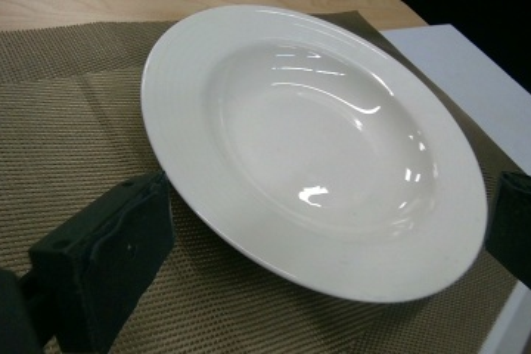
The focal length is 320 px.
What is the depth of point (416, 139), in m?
0.230
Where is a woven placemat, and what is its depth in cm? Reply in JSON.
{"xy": [64, 133], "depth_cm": 15.9}
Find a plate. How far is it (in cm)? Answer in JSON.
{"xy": [314, 148], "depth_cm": 21.2}
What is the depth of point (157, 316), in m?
0.130
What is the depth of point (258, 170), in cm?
18.0
